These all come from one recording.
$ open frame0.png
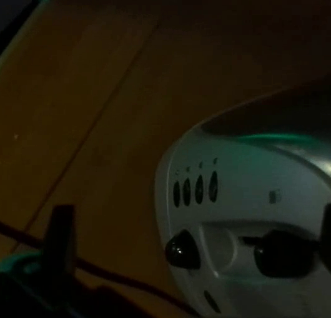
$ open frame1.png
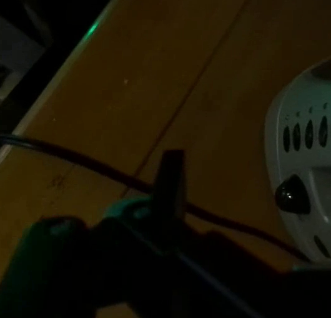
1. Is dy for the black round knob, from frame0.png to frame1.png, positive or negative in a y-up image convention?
positive
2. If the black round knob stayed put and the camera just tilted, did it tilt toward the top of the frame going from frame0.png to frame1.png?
no
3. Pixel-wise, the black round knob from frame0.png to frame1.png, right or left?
right
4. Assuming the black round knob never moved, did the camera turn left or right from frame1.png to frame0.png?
right
